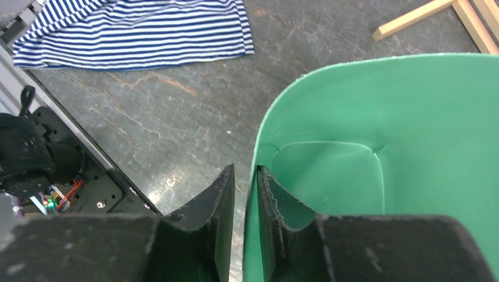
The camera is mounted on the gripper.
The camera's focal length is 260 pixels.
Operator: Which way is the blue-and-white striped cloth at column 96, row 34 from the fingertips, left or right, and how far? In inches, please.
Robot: 9.6 inches to the left
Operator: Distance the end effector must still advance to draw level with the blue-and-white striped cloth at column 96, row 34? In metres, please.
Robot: ~0.309 metres
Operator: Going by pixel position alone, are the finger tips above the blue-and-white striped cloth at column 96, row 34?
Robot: no
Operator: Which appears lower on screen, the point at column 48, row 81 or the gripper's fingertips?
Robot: the gripper's fingertips
